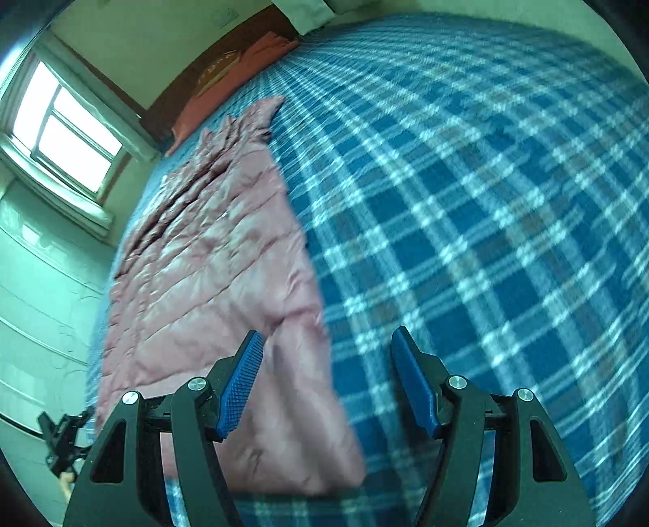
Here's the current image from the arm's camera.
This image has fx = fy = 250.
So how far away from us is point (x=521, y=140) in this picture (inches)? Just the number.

4.4

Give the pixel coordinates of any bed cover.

(x=486, y=202)

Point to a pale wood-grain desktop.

pale wood-grain desktop not found

